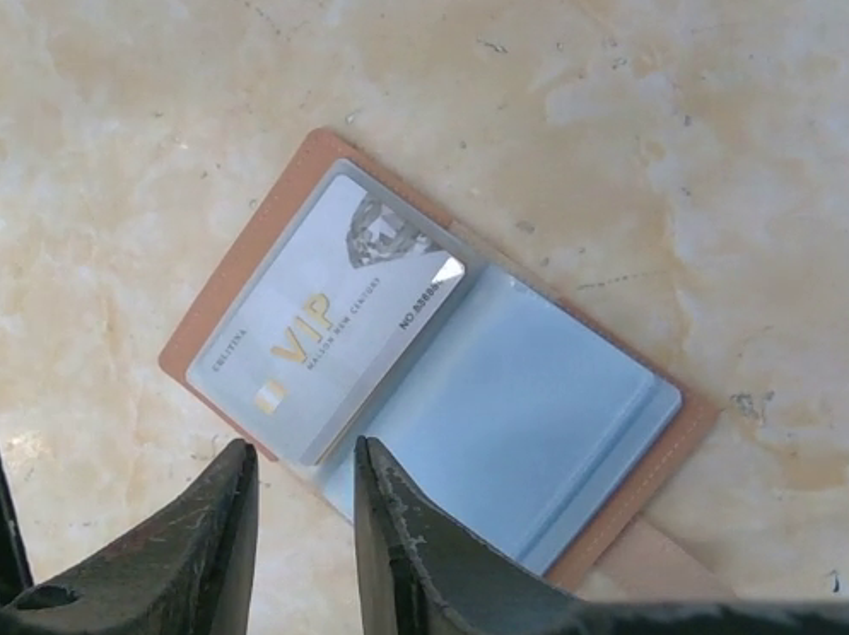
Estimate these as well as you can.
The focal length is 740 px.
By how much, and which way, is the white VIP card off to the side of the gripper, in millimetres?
17 mm to the right
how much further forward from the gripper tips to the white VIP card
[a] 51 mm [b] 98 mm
b
